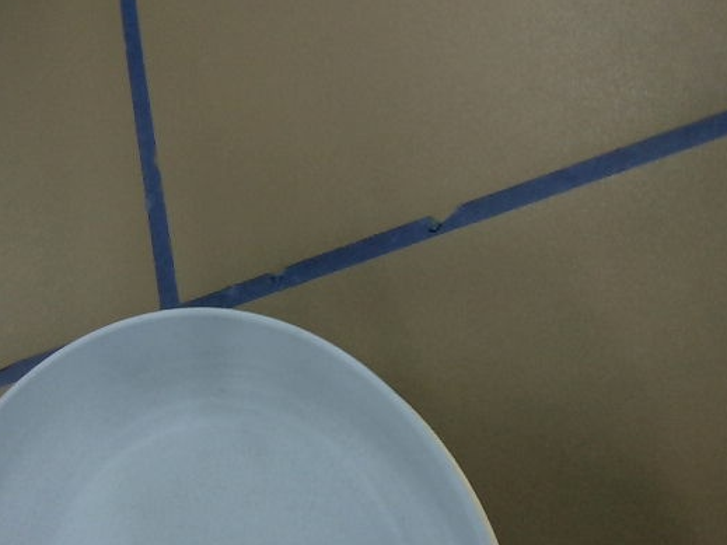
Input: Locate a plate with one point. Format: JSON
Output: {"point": [209, 489]}
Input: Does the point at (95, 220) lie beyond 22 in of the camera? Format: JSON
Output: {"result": false}
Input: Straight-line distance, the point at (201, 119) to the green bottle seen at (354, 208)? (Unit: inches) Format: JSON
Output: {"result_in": null}
